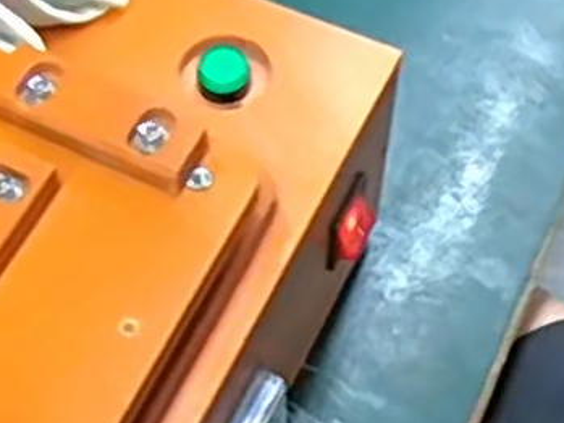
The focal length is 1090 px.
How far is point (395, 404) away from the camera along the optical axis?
16.62 inches

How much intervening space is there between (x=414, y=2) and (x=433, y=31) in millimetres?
19

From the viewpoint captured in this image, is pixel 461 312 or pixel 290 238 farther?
pixel 461 312

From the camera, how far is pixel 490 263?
0.450m

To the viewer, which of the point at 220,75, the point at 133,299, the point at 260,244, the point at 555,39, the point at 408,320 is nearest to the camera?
the point at 133,299

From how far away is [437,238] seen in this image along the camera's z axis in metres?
0.456

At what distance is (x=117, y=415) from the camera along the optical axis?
0.266m

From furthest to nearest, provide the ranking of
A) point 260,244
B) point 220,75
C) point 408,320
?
point 408,320
point 220,75
point 260,244

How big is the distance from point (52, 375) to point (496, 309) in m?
0.227

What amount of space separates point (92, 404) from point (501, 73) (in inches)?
11.93

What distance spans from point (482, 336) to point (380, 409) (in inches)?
2.05

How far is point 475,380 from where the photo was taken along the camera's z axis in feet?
1.402

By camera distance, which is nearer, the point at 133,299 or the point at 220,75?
the point at 133,299

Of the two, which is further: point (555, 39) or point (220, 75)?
point (555, 39)

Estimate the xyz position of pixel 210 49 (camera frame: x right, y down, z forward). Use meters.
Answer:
(-0.023, -0.053, 0.356)

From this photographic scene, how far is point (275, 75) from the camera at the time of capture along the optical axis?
1.167ft

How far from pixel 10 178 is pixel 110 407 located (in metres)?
0.066

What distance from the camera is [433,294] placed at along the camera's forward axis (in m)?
0.444

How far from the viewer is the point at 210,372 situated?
30.1 cm

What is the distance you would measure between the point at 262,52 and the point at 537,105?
0.184 metres

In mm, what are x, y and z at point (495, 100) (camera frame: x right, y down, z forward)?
(98, -51, 496)

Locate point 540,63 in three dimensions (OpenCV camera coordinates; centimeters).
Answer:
(12.1, -6.9, 50.7)

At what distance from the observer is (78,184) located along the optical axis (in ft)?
0.940
